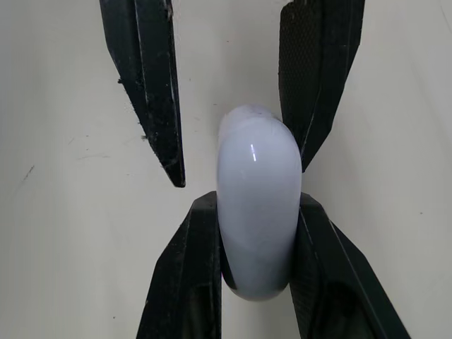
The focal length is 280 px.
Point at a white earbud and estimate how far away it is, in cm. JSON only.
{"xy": [259, 162], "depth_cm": 6.1}
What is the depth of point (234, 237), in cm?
6.6
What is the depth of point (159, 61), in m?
0.065
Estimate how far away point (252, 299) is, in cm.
7.3
